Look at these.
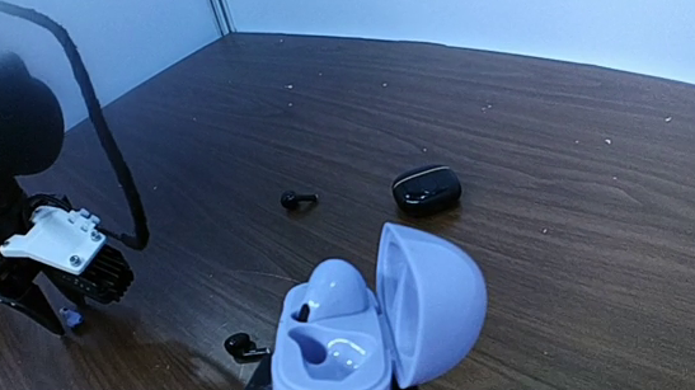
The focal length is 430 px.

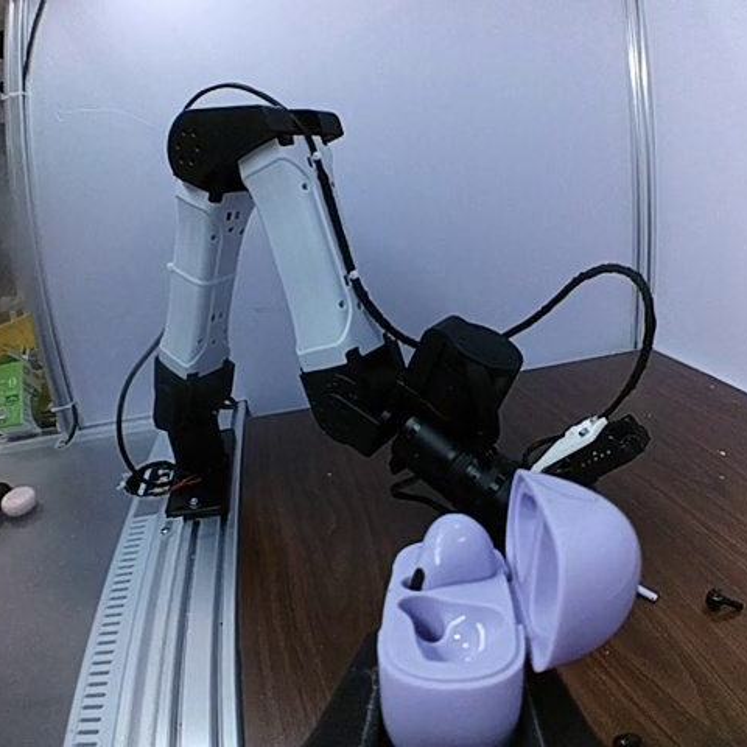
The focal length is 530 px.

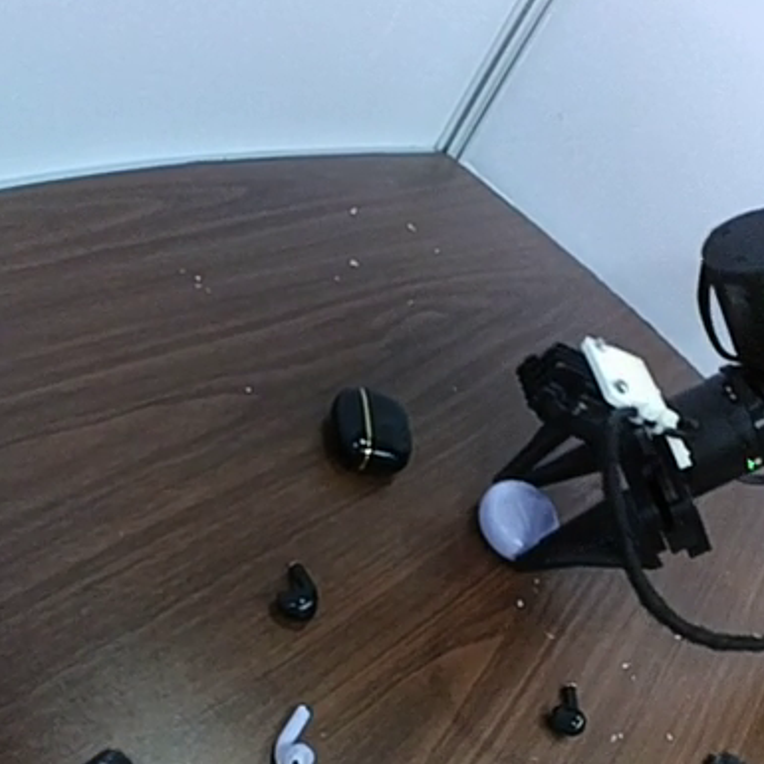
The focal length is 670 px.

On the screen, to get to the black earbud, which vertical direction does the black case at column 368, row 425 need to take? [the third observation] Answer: Down
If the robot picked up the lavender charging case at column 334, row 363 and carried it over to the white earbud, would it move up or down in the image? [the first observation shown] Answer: Up
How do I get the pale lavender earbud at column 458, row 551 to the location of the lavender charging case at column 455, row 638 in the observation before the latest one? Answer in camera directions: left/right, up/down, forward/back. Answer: Left by 0.001 metres, then down by 0.009 metres, then back by 0.013 metres
